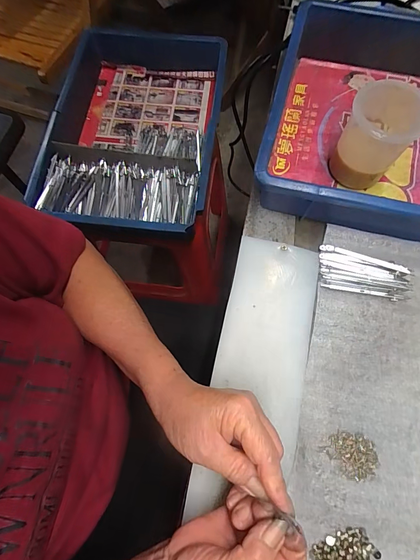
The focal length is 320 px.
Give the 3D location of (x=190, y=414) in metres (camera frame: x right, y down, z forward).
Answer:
(-0.015, 0.100, 0.237)

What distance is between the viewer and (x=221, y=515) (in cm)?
26.1

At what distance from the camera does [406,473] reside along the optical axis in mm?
307

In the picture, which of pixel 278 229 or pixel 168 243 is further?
pixel 168 243

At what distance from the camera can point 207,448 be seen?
228 millimetres

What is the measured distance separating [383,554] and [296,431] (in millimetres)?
122

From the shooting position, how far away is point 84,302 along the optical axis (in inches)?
11.98

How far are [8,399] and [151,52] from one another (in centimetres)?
68.9

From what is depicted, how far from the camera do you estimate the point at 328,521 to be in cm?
29.3

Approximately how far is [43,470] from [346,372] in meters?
0.29

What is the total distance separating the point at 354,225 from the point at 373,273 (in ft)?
0.20

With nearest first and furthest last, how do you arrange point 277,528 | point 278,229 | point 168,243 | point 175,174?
point 277,528 < point 278,229 < point 175,174 < point 168,243

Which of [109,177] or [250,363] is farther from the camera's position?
[109,177]

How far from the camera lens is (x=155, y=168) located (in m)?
0.49

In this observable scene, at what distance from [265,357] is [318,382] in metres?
0.06

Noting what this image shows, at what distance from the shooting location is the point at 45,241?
284 millimetres

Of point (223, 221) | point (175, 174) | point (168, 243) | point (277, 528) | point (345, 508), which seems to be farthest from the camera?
point (223, 221)

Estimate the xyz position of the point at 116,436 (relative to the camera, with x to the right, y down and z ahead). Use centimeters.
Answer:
(-10.0, 16.7, 34.3)

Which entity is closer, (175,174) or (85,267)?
(85,267)

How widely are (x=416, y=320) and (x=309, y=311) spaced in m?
0.12

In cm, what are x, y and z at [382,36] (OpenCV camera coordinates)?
(22.2, -31.4, 41.3)

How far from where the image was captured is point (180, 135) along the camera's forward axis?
59.9 centimetres

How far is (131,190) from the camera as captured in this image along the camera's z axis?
50.3 cm
